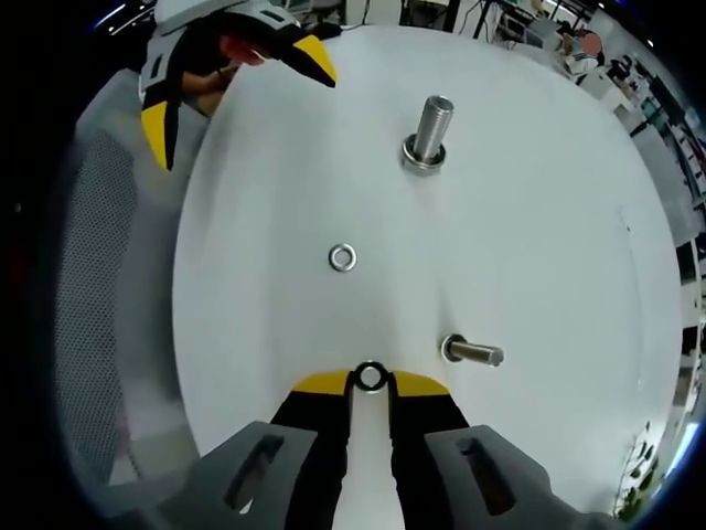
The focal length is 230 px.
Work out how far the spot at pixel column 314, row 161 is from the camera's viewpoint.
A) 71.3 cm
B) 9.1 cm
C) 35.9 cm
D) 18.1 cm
D)
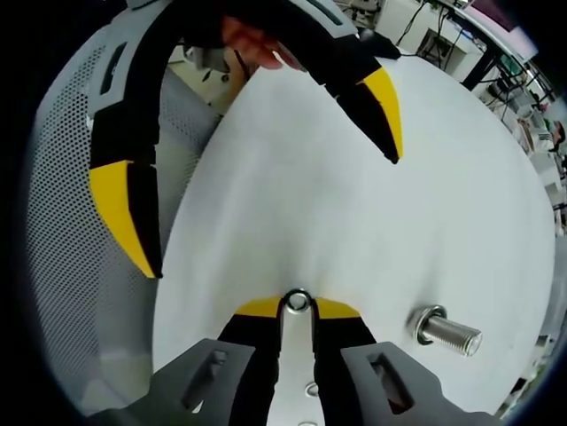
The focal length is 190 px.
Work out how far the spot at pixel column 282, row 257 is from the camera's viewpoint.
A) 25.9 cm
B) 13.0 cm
B)
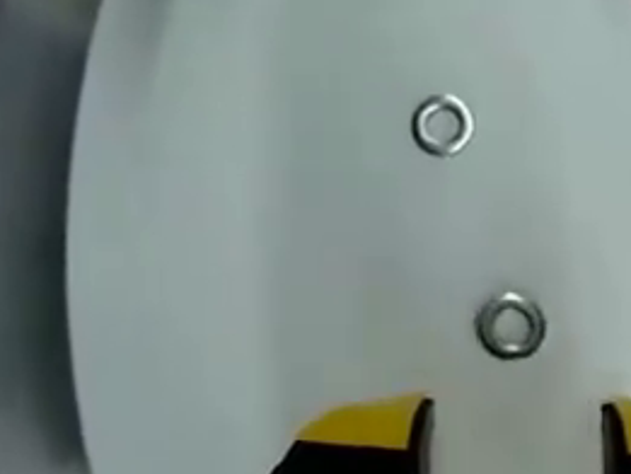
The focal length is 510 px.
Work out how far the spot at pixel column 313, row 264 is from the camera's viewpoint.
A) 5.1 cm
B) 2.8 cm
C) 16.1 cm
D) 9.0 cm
C)
